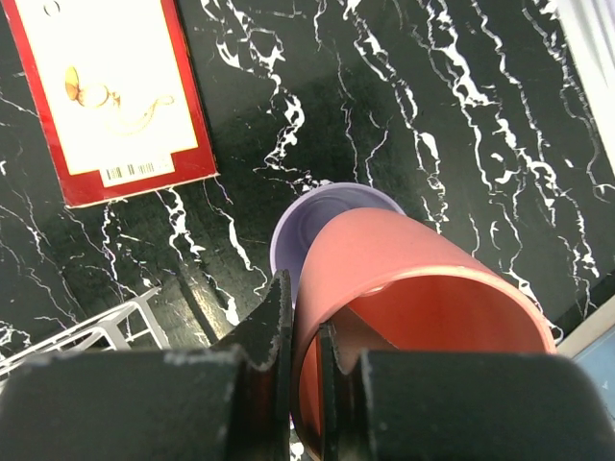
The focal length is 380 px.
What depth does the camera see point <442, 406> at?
3.1cm.

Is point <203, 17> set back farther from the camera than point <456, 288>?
Yes.

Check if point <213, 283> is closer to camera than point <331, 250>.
No.

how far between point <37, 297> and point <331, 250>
34.0cm.

